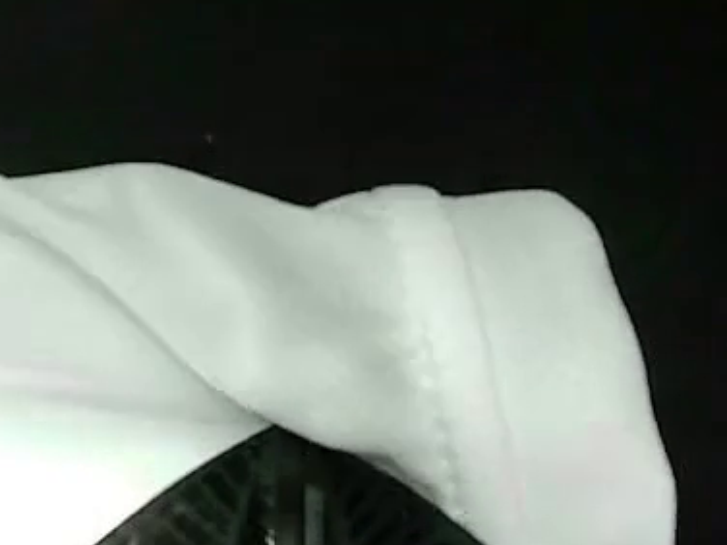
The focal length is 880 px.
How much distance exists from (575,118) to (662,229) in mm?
22

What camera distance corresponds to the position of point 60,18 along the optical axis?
0.13 meters

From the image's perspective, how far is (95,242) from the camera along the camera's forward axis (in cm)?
12.5

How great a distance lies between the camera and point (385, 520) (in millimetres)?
108

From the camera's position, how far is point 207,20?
0.430 feet

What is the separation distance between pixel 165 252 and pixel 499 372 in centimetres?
5.2

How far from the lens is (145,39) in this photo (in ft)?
0.43

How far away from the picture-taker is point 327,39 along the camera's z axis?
0.13m

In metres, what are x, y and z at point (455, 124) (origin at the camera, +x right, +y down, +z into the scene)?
(0.014, -0.023, 0.137)

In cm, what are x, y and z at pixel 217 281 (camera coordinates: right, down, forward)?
(-2.1, 0.1, 12.7)

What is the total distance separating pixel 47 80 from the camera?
12.9 centimetres

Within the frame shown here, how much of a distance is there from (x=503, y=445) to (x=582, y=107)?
5.3 cm

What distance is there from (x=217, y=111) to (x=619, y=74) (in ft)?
0.20

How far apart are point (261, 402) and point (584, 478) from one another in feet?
0.16

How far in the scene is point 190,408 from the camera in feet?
0.42

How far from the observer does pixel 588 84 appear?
137mm

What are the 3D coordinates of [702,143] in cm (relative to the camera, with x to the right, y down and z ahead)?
(5.2, -2.0, 14.0)

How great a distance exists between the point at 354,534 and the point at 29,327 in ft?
0.18
